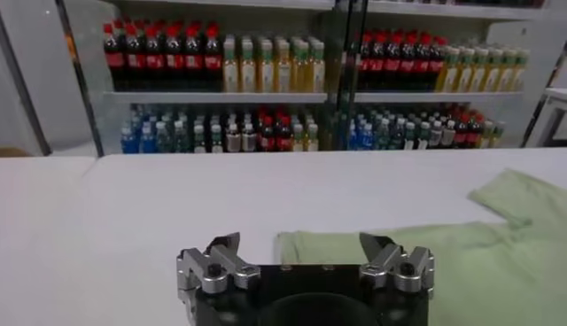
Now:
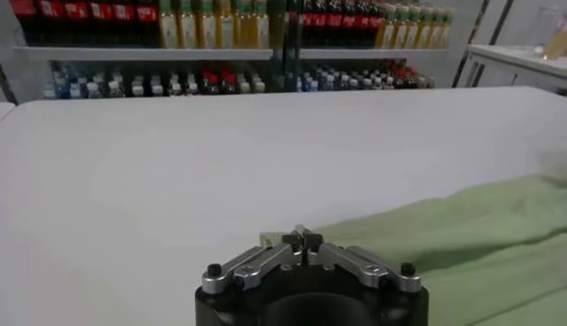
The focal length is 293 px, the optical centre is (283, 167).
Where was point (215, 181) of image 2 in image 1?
[257, 254]
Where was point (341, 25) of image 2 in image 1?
[399, 69]
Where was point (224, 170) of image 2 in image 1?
[267, 241]
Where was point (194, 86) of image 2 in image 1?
[249, 126]
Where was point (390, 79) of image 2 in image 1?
[451, 123]
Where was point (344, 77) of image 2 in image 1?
[400, 120]
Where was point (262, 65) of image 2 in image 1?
[316, 107]
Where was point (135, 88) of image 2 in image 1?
[196, 127]
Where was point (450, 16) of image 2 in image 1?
[524, 57]
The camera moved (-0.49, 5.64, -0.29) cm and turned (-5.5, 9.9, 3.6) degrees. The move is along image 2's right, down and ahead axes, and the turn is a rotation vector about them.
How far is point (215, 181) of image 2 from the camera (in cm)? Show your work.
Same point in image 1: (257, 254)
Lens distortion: small
Without the rotation = (257, 254) rotated by (5.5, -9.9, -3.6) degrees = (211, 229)
Parallax in y = 229 - 181 = 48 px
Pixels from centre = 229 - 167 = 62 px
Depth = (focal length * move down - pixels from centre * move ahead) / parallax = (293 * 5.64 - 62 * (-0.29)) / 48 = (1652.52 - (-17.98)) / 48 = 1670.5 / 48 = 34.8 cm
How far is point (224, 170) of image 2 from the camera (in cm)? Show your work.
Same point in image 1: (267, 241)
Lens distortion: small
Without the rotation = (267, 241) rotated by (5.5, -9.9, -3.6) degrees = (220, 215)
Parallax in y = 215 - 170 = 45 px
Pixels from centre = 215 - 167 = 48 px
Depth = (focal length * move down - pixels from centre * move ahead) / parallax = (293 * 5.64 - 48 * (-0.29)) / 45 = (1652.52 - (-13.92)) / 45 = 1666.44 / 45 = 37.0 cm
